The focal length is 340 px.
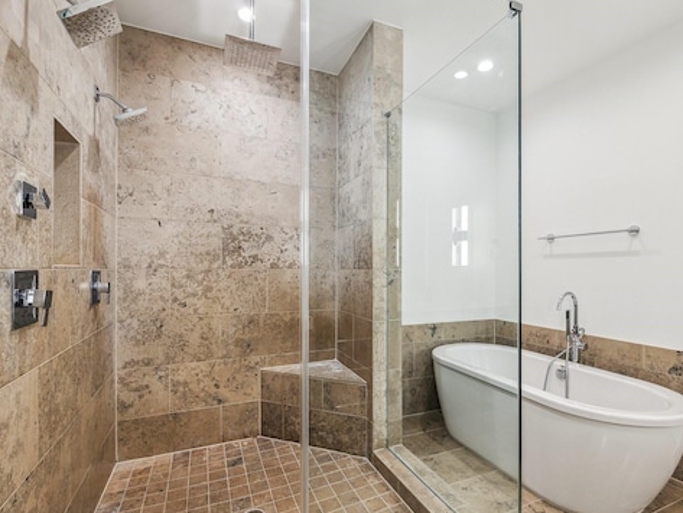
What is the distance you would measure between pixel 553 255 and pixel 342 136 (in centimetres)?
185

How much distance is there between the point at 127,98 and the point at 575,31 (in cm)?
279

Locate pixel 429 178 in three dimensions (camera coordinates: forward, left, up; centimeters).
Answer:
(188, -49, 42)

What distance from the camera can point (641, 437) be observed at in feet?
4.41

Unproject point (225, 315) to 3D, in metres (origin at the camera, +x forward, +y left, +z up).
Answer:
(2.43, 0.79, -0.42)

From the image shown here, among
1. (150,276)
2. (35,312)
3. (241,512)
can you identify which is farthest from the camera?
(150,276)

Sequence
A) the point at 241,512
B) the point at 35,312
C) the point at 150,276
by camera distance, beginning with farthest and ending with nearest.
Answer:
the point at 150,276, the point at 241,512, the point at 35,312

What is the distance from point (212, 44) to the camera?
2487 millimetres

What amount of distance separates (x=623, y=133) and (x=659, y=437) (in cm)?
181

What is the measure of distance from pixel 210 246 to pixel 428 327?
1555mm

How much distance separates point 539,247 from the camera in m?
2.63

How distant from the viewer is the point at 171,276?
2325 mm

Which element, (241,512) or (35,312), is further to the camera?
(241,512)

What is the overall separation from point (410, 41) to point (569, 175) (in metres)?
1.49

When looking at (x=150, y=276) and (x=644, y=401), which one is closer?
(x=644, y=401)

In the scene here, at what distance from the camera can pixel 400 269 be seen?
6.17 feet

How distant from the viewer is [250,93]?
8.41 feet

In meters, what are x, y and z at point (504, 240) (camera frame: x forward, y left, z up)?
(1.54, -0.76, 0.07)

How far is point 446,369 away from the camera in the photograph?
179 cm

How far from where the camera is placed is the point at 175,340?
90.8 inches

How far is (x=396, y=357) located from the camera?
188cm

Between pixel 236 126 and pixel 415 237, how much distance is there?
5.07 feet

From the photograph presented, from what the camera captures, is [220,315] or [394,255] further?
[220,315]
